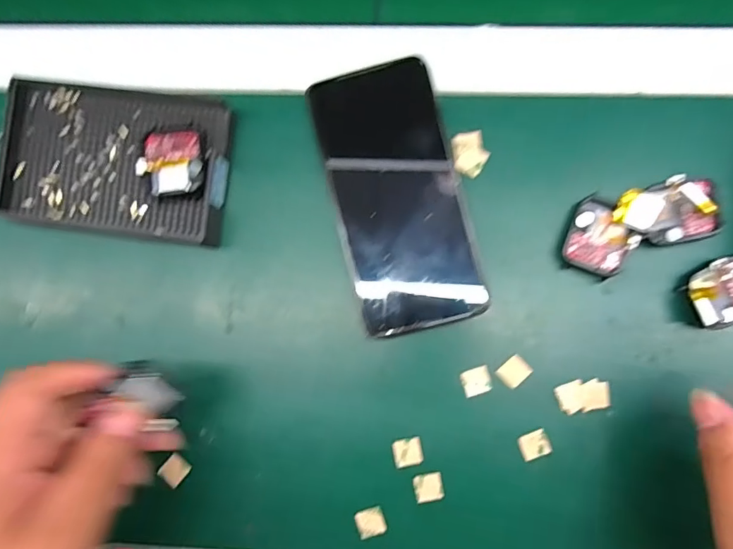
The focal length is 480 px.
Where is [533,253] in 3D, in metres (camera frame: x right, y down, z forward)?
(0.106, -0.013, 0.299)

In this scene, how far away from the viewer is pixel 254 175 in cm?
31.9

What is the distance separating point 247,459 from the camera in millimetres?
297

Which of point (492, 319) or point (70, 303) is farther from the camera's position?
point (70, 303)

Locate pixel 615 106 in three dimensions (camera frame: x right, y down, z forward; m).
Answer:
(0.158, -0.105, 0.306)

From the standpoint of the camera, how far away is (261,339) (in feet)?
1.00

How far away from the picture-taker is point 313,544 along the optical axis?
0.950ft

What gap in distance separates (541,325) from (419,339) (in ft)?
0.25

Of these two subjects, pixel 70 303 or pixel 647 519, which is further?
pixel 70 303

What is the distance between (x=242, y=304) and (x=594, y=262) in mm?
219

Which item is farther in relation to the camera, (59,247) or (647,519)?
(59,247)

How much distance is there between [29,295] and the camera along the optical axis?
1.050ft

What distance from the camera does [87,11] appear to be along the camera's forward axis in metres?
0.87

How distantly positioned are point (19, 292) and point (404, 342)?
0.842 ft

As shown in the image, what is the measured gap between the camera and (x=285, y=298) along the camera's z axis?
30.5 centimetres

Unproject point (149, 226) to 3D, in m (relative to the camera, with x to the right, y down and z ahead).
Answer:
(-0.135, -0.029, 0.304)

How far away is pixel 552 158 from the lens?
12.07 inches

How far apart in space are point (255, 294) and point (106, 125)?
141 millimetres

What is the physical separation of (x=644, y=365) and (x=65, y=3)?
988mm

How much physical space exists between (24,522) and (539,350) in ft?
0.90

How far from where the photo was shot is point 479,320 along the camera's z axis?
0.29 meters
